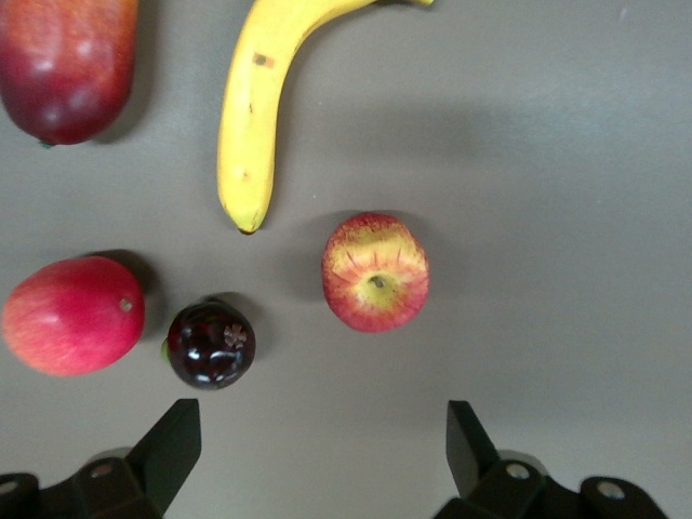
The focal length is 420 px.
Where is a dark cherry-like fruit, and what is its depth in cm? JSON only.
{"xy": [211, 344], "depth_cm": 27.4}
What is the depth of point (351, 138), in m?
0.283
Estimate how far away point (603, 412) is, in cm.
37.1
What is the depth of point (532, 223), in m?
0.309
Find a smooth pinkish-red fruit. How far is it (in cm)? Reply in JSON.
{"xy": [70, 314], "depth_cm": 24.4}
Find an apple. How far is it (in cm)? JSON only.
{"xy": [375, 271], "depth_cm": 24.8}
